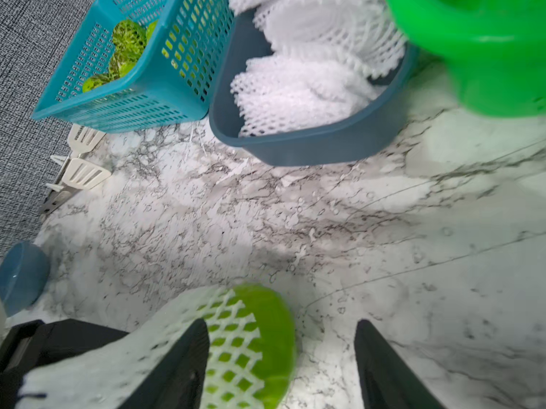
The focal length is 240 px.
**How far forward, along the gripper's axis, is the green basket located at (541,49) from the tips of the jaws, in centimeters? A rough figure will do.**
4 centimeters

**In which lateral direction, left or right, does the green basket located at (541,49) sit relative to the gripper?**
right

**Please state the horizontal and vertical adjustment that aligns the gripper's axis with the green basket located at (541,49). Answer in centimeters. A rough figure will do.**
9 centimeters right, 9 centimeters up

